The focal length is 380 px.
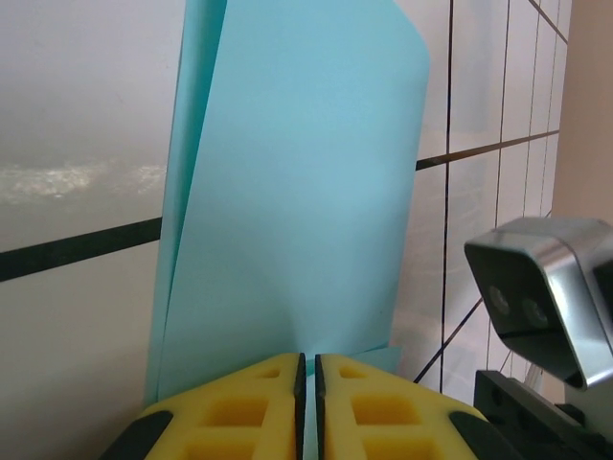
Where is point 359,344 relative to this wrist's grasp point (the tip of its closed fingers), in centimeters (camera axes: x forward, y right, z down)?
(3.3, 1.7, 0.3)

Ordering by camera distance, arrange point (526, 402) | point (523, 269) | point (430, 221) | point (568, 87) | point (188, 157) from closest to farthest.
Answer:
point (188, 157), point (523, 269), point (526, 402), point (430, 221), point (568, 87)

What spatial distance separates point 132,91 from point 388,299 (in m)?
0.110

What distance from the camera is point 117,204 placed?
0.063m

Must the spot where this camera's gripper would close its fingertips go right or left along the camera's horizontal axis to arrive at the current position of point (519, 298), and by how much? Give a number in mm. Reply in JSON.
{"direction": "right", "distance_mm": 62}

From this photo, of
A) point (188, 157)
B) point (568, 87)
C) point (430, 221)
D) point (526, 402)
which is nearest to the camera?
point (188, 157)

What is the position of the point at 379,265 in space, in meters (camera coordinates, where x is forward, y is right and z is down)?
(0.133, 0.026, 0.012)

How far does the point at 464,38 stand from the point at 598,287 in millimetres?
134

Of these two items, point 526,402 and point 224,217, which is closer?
point 224,217

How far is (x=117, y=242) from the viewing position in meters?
0.063

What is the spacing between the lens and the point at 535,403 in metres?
0.131

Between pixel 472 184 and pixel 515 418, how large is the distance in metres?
0.123

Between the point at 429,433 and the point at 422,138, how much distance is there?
0.121m

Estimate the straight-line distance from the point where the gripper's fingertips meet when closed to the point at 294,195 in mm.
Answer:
44

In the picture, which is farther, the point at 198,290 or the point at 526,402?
the point at 526,402

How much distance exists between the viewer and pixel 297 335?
0.101 metres

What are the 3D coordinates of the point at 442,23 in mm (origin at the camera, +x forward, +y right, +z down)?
(155, 57, -86)

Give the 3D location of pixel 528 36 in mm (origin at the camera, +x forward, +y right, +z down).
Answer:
(281, 168, -146)

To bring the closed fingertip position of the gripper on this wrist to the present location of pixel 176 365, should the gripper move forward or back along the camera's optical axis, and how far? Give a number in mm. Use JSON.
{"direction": "back", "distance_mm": 19}

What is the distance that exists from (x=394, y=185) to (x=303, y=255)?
53 mm

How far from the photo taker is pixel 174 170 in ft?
0.229

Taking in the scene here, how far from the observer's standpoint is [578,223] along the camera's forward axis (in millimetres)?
103

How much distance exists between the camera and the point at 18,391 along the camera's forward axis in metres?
0.055

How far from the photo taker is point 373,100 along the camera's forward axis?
0.120 meters

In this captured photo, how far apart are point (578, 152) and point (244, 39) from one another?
22.53 inches

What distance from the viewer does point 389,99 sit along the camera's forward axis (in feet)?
0.419

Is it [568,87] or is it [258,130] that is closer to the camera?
[258,130]
